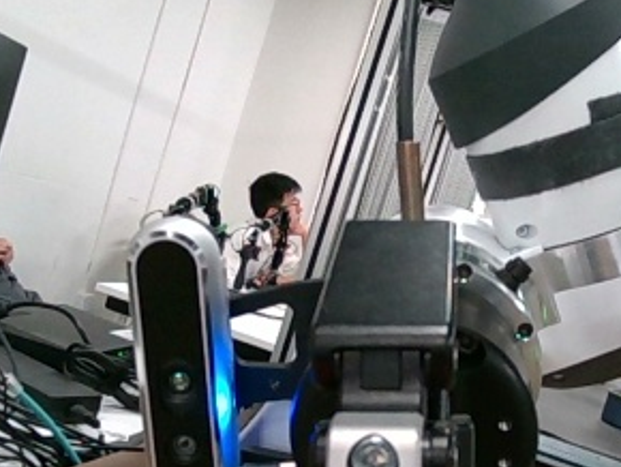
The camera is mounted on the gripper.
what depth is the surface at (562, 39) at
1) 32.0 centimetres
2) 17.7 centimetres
1)
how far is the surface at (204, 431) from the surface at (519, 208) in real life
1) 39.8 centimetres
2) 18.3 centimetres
2)
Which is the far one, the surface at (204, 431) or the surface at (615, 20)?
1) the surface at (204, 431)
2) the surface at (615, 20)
2)
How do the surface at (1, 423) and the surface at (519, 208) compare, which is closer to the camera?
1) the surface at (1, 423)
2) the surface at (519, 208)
2)
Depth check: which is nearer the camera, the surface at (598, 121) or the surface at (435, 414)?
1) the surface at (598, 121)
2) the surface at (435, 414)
2)
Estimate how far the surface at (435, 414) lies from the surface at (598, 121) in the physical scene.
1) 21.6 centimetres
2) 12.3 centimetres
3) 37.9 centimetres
1)
